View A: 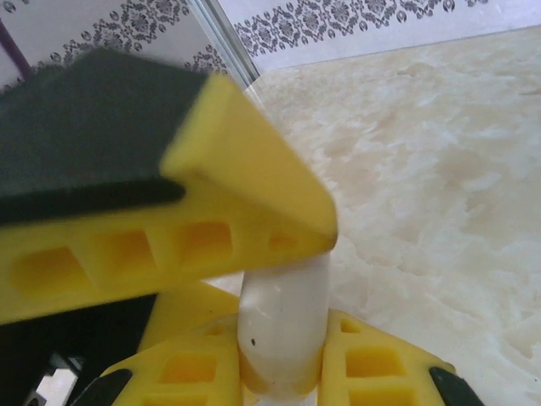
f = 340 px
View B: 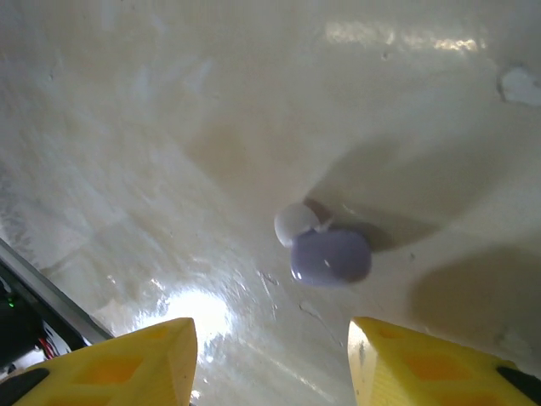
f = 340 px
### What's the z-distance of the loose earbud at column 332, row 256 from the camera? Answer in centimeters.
approx. 8.1 centimetres

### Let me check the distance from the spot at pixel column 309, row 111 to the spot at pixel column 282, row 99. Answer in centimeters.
approx. 0.8 centimetres

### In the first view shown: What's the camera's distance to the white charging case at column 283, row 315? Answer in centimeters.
approx. 6.7 centimetres

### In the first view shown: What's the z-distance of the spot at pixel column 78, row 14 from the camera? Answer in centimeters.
approx. 53.6 centimetres

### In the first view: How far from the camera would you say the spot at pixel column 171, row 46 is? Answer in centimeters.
approx. 63.4 centimetres

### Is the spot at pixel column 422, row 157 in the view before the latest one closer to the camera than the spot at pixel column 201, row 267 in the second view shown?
no

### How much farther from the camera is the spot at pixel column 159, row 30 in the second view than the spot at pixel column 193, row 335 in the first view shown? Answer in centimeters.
2.5 centimetres

